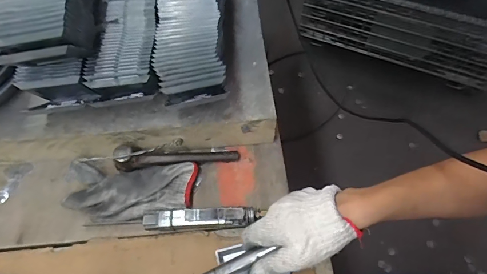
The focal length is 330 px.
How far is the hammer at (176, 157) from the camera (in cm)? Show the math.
Opposite edges: (114, 159), (240, 158)
Actual size across the line of sight: about 19.8 cm
Size in the image = sqrt((240 - 114)^2 + (159 - 158)^2) = 126 px
Distance from the camera = focal length * actual size / size in the image = 330 * 19.8 / 126 = 51.9 cm
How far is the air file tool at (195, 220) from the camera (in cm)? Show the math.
Opposite edges: (142, 222), (262, 216)
Actual size across the line of sight: about 17.0 cm
Size in the image = sqrt((262 - 142)^2 + (222 - 216)^2) = 120 px
Distance from the camera = focal length * actual size / size in the image = 330 * 17.0 / 120 = 46.8 cm
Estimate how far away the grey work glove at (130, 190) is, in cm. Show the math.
Opposite edges: (62, 202), (192, 202)
Actual size across the line of sight: about 19.7 cm
Size in the image = 192 - 62 = 130 px
Distance from the camera = focal length * actual size / size in the image = 330 * 19.7 / 130 = 50.0 cm
